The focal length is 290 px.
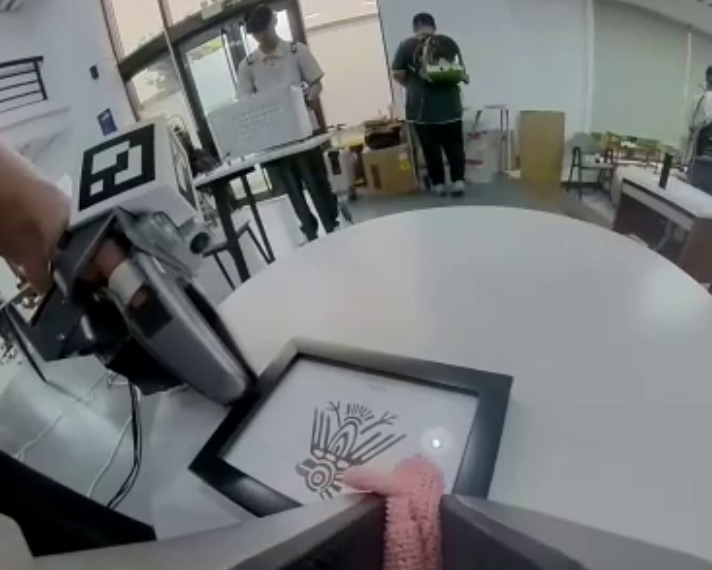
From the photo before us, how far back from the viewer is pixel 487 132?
9.726 ft

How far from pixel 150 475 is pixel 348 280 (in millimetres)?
235

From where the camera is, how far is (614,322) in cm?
16.4

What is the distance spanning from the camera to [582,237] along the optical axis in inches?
10.87

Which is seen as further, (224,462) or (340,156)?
(340,156)

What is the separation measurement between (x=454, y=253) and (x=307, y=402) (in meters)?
0.215

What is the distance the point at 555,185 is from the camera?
3.442 metres

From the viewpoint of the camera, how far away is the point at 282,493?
0.124 metres

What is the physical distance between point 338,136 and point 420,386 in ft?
12.782

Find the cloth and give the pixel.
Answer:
[410,565]

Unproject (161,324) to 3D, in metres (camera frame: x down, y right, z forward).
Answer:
(0.018, -0.112, 0.158)

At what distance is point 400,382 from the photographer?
15.9 cm

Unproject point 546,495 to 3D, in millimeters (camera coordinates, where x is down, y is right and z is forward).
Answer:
(93, 84, 92)

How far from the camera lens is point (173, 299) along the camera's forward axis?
16.3 centimetres

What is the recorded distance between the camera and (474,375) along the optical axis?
145mm

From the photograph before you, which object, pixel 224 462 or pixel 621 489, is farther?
pixel 224 462

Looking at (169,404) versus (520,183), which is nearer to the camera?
(169,404)

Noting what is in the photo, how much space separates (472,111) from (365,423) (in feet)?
11.980
